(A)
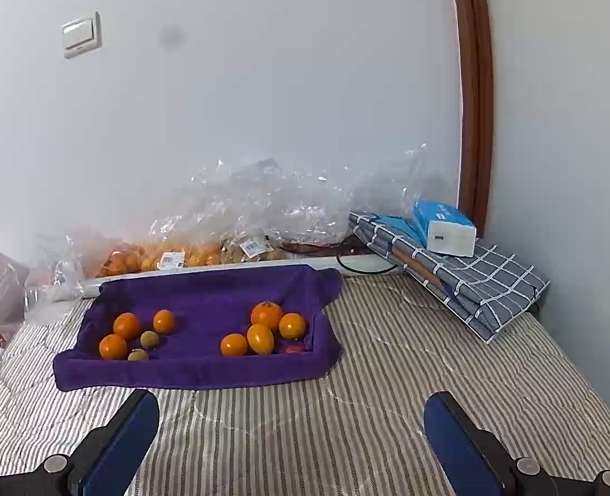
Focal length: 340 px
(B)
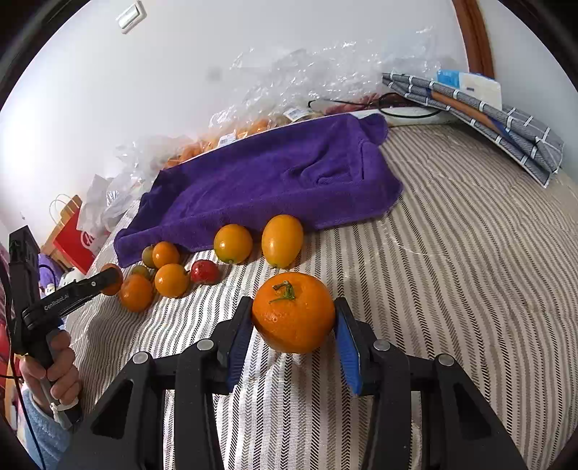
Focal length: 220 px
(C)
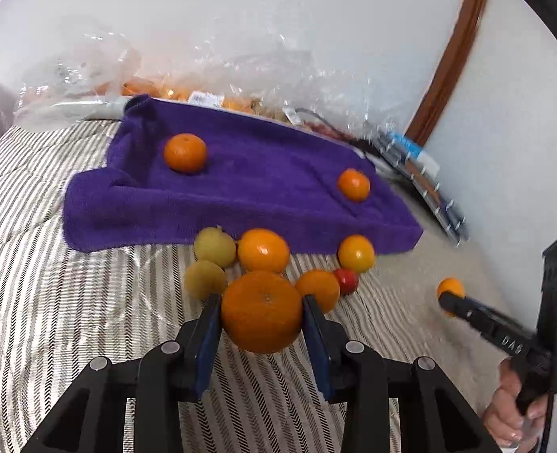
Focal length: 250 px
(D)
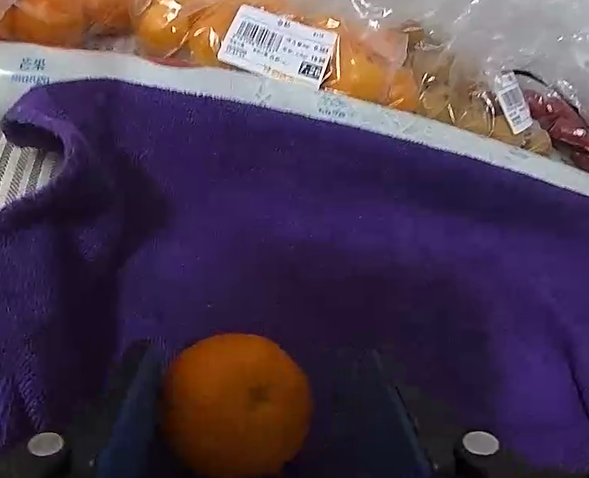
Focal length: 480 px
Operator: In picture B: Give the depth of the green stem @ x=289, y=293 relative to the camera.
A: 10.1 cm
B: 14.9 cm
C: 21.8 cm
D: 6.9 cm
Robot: A
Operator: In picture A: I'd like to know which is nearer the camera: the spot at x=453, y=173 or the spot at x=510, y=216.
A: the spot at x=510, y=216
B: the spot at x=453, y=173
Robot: A
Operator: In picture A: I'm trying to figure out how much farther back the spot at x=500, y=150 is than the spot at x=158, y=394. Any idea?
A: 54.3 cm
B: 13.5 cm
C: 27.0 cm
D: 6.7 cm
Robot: C
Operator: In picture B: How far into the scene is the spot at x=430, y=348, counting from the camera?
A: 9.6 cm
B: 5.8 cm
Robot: A
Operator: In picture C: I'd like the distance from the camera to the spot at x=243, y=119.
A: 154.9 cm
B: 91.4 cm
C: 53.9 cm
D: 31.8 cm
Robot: D
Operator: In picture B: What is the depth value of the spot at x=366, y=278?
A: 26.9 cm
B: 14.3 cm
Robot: B
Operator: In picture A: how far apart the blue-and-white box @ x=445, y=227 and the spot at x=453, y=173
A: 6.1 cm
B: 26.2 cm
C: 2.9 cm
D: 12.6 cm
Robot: B
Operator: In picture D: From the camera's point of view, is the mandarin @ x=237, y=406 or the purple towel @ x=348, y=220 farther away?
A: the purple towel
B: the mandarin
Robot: A
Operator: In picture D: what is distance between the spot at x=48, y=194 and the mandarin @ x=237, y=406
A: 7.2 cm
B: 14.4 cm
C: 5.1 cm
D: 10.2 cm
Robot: A
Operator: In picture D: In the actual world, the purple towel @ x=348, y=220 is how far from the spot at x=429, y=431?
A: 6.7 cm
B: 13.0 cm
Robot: B
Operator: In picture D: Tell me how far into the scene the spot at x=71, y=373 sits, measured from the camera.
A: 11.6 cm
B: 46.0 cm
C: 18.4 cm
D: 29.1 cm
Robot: A
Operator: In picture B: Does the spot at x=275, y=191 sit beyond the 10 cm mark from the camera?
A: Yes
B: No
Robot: A
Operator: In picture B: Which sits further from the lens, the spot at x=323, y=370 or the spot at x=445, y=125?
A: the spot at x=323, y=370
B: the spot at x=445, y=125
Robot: B
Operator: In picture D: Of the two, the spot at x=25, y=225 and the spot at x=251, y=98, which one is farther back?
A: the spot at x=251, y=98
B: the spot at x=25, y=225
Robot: A
